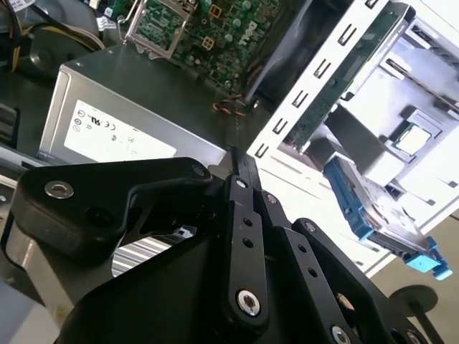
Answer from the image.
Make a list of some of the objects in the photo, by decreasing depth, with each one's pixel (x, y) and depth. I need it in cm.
- open metal computer case: [376, 78]; 33.4 cm
- green circuit board: [220, 39]; 30.9 cm
- green circuit board: [391, 15]; 25.0 cm
- silver power supply unit: [117, 103]; 20.2 cm

